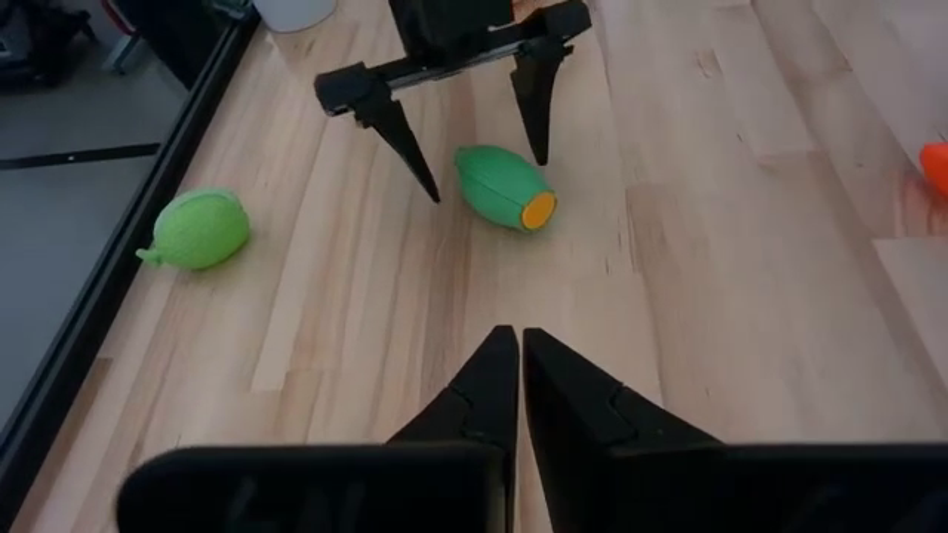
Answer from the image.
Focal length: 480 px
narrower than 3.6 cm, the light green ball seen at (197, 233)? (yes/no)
No.
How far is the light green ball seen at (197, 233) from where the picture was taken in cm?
34.9 cm.
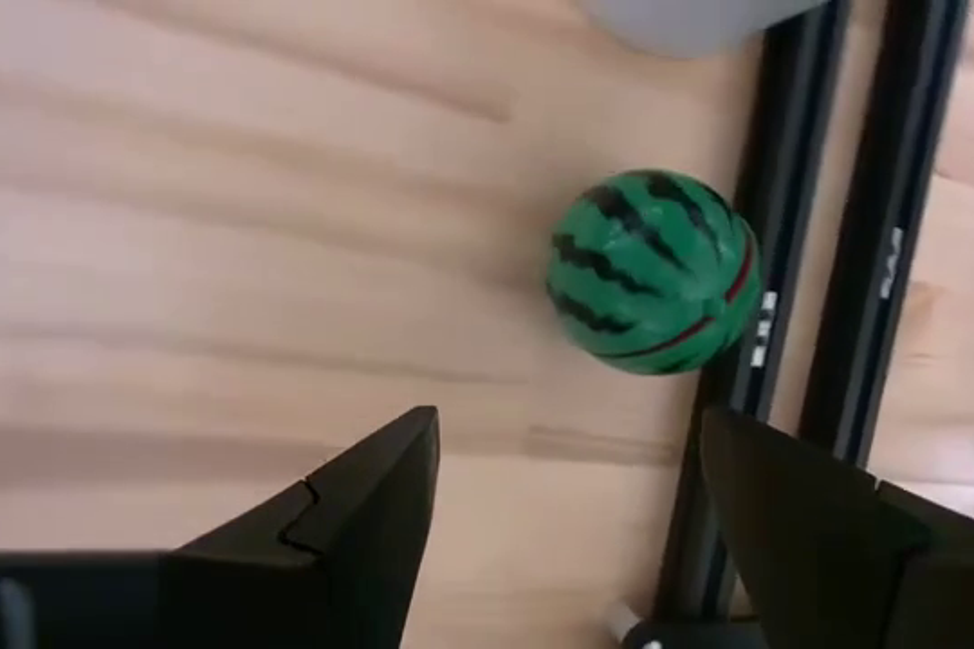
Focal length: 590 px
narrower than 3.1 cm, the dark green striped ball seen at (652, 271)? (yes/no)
No.
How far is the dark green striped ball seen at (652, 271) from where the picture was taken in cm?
15.5 cm.
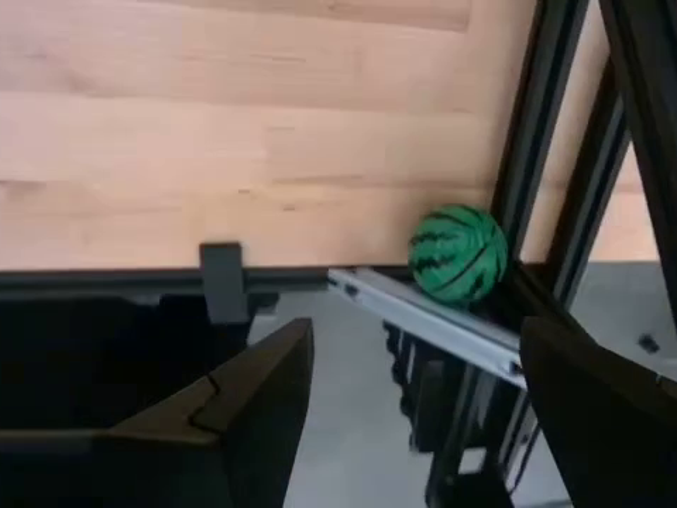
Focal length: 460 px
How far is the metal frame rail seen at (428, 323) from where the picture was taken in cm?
28.1 cm.
